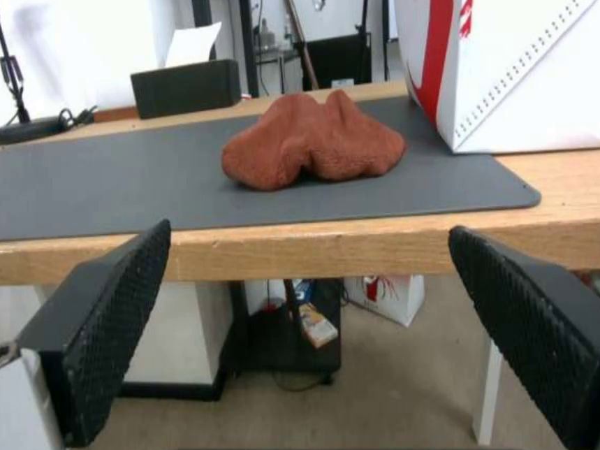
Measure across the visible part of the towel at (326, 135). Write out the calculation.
Physical span ≈ 13.3 cm
Edge pixels: (223, 150), (390, 127)
Span in the image = √((390 − 223)² + (150 − 127)²) = 169 px
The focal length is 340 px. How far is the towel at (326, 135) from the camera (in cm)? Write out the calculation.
Depth = focal length × physical span / span in the image = 340 × 13.3 / 169 = 26.8 cm
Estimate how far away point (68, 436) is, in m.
0.073
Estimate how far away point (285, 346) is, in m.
1.197
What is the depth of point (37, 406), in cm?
6.2
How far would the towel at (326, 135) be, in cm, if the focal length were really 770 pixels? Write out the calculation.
Depth = focal length × physical span / span in the image = 770 × 13.3 / 169 = 60.6 cm
